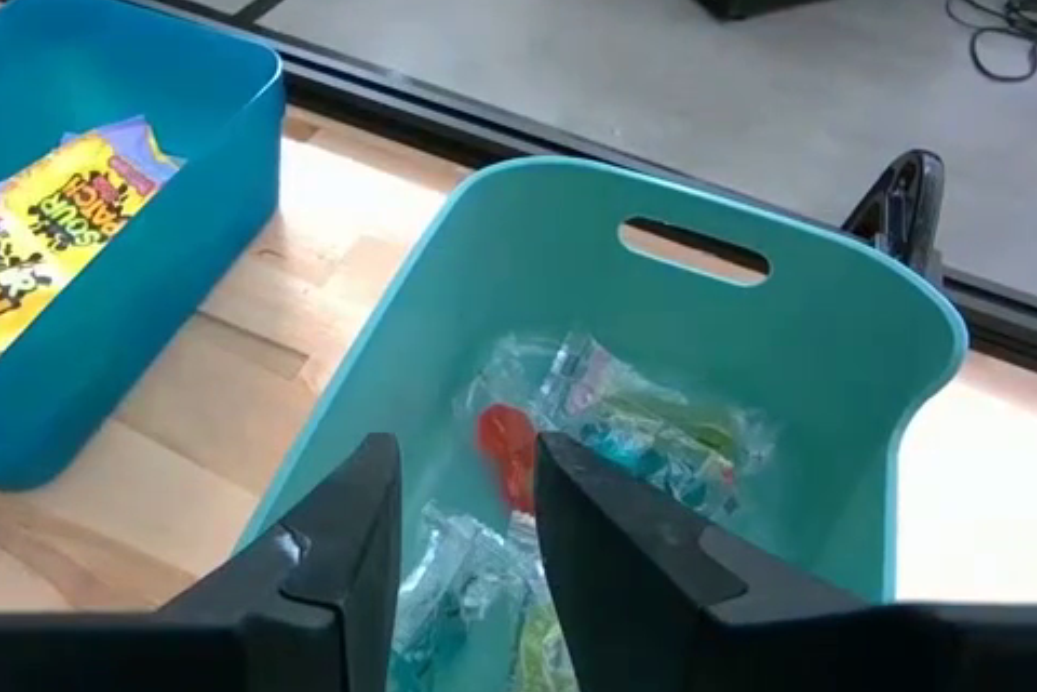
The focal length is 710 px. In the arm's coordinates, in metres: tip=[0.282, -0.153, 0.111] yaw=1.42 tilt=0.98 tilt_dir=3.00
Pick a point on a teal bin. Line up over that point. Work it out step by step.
Teal bin: pixel (899, 336)
Going straight down, the gripper lands at: (461, 651)
Gap right in the picture ≈ 0.124 m
Gap up in the picture ≈ 0.070 m
Picture right, in the arm's axes = (cos(yaw), sin(yaw)) = (cos(1.42), sin(1.42)) = (0.150, 0.989)
Picture up, in the arm's axes = (-sin(yaw), cos(yaw)) = (-0.989, 0.150)
Move = gap right × picture right + gap up × picture up = 0.124 × (0.150, 0.989) + 0.070 × (-0.989, 0.150) = (-0.051, 0.133) m
New position = tip + move = (0.282, -0.153) + (-0.051, 0.133) = (0.231, -0.020) m
Length of the move = √((-0.051)² + 0.133²) = 0.142 m
Lined up before the move (within 0.02 m)? 0.142 ≥ 0.02, so no
